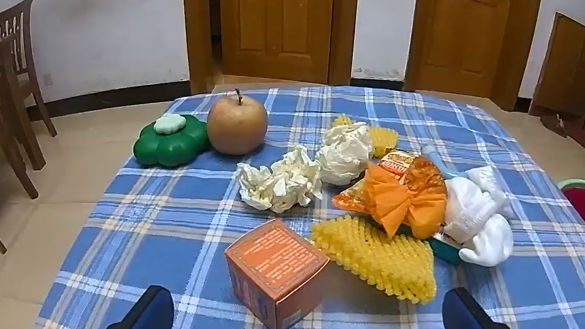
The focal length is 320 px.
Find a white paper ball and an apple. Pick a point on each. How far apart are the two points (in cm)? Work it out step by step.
White paper ball: pixel (343, 156), depth ≈ 28.6 cm
Apple: pixel (237, 125), depth ≈ 31.6 cm
Difference in the image plane ≈ 11.0 cm
Depth difference = 31.6 - 28.6 = 3.0 cm
Total distance = √(difference in the image plane² + depth difference²) = √(11.0² + 3.0²) = 11.4 cm
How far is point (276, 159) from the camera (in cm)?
34.4
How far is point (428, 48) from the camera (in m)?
1.953
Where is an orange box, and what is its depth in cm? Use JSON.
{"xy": [275, 274], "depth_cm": 17.4}
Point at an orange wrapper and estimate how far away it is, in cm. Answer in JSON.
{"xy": [398, 195], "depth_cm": 22.6}
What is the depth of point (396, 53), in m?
1.779
